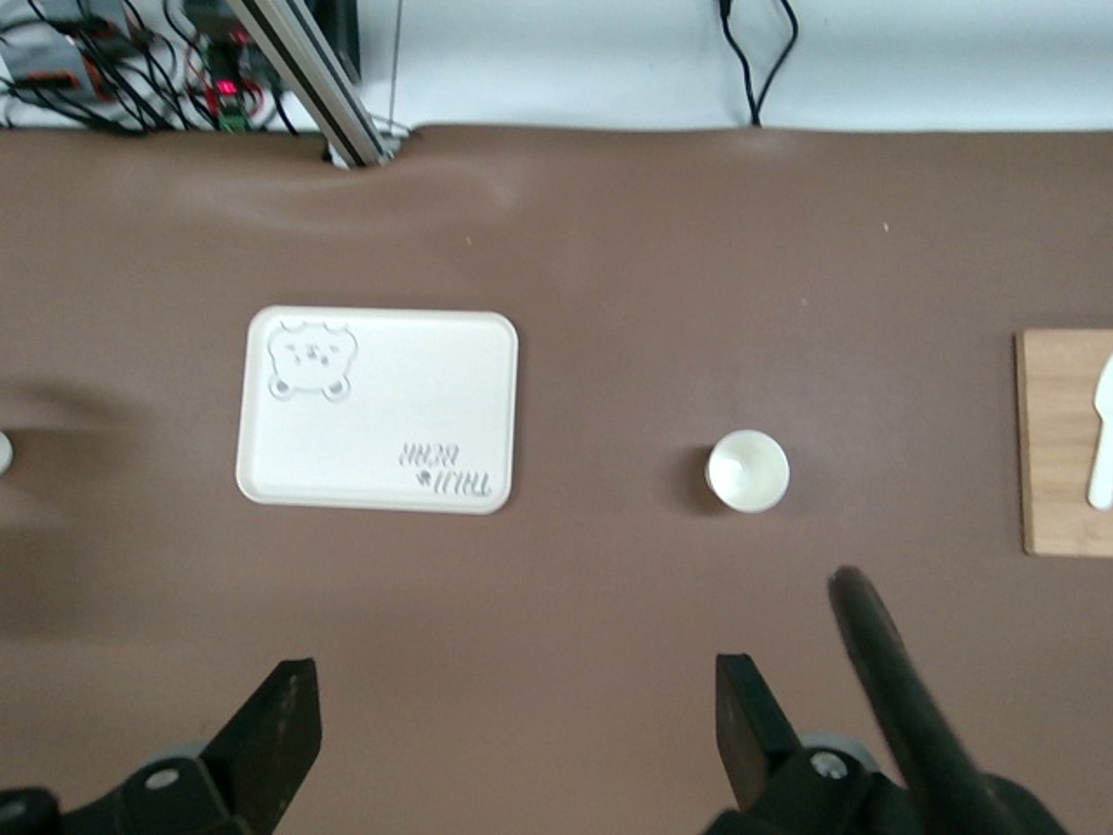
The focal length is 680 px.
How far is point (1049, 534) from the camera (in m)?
0.696
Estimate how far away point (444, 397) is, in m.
0.755
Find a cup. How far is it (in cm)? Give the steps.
Location: (748, 465)
Endpoints: (719, 441), (778, 500)
Size in the image = √((778 − 719)² + (500 − 441)²) = 83 px
Actual size ≈ 7.9 cm
Depth = focal length × actual size / size in the image = 680 × 7.9 / 83 = 64.7 cm
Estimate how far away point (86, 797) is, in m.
0.732
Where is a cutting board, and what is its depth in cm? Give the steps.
Location: (1061, 364)
Endpoints: (1065, 329), (1065, 555)
Size in the image = 555 − 329 = 226 px
Actual size ≈ 24.0 cm
Depth = focal length × actual size / size in the image = 680 × 24.0 / 226 = 72.2 cm
